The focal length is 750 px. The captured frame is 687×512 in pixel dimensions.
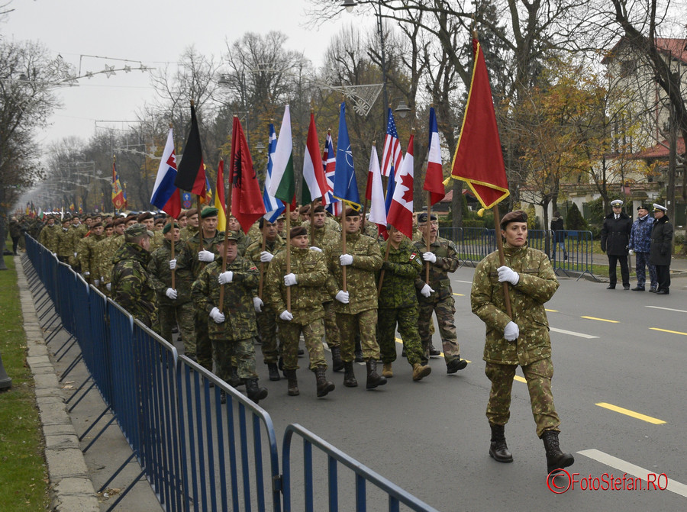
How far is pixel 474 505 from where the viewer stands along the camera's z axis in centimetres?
496

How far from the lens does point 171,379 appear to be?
4406 millimetres

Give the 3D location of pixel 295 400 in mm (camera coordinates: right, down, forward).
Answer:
(-510, 1526, 7902)

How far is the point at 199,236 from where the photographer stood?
9367 millimetres

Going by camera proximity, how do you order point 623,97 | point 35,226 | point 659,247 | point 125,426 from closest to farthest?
point 125,426 < point 659,247 < point 623,97 < point 35,226

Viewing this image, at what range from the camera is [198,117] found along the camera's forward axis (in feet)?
176

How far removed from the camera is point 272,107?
4509 centimetres

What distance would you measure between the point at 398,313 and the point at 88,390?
3.47 m

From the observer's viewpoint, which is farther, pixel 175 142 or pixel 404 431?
pixel 175 142

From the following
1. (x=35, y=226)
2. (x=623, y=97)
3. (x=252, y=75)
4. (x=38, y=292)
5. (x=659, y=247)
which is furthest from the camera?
(x=252, y=75)

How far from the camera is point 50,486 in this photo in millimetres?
5457

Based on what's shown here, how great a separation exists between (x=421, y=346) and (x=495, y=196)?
3141 mm

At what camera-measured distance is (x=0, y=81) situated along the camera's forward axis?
27.7 metres

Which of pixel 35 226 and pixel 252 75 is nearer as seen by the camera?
pixel 35 226

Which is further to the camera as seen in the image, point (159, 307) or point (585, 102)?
point (585, 102)

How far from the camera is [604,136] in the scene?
25.3 meters

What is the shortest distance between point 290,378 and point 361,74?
4102 cm

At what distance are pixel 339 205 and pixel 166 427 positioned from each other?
7.76 m

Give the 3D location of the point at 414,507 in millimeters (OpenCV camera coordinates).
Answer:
(189, 675, 2012)

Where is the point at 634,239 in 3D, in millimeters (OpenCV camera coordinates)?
(6263, -361, 16156)

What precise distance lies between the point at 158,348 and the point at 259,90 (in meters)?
48.8

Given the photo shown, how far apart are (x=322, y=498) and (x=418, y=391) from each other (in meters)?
3.26

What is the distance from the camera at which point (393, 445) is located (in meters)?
6.25
